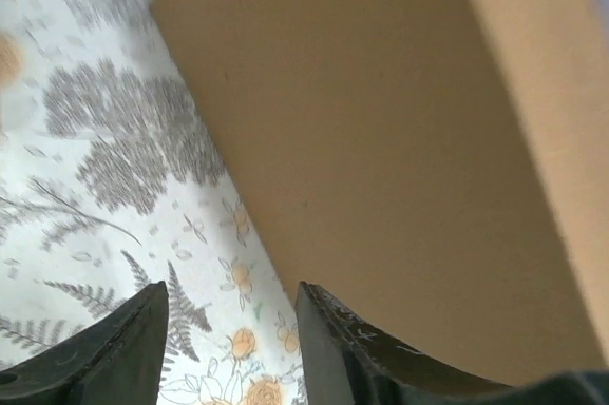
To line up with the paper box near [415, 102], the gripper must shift right.
